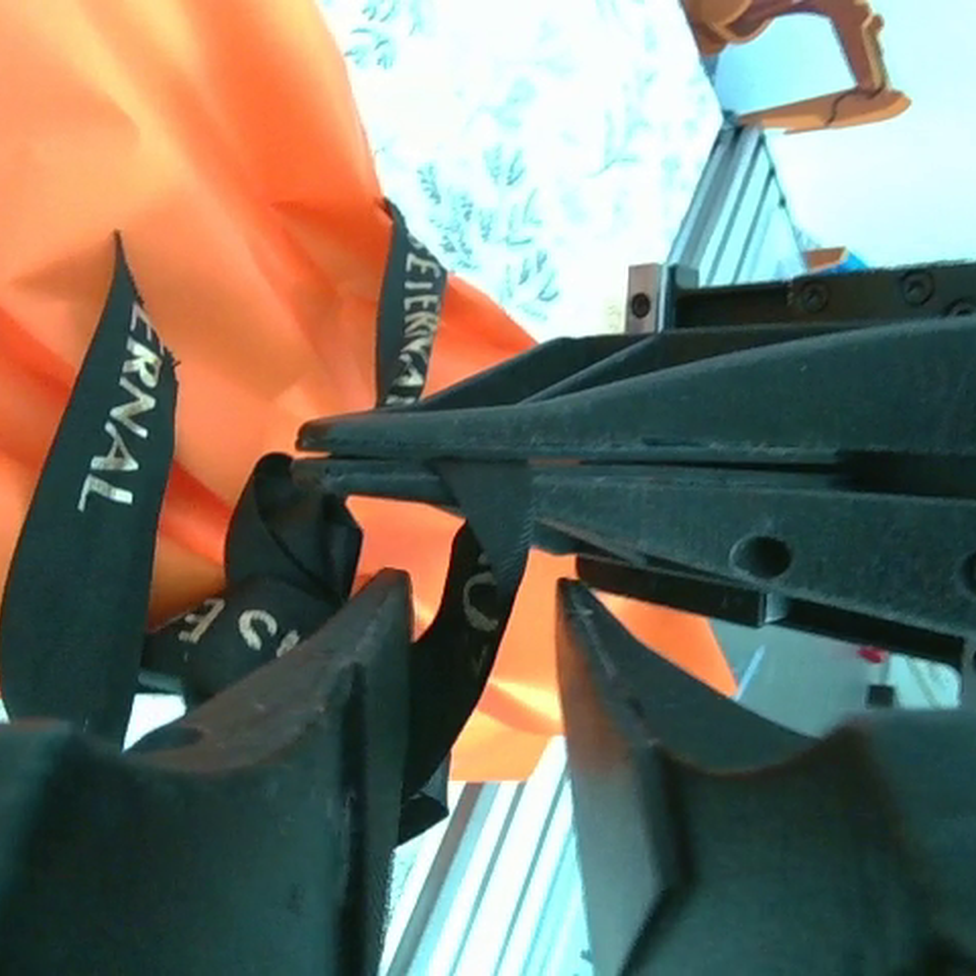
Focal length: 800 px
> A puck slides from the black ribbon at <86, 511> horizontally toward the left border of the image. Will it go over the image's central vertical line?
No.
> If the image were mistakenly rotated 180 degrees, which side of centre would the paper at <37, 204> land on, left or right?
Right.
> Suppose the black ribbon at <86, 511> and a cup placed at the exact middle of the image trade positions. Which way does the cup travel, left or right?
Left.
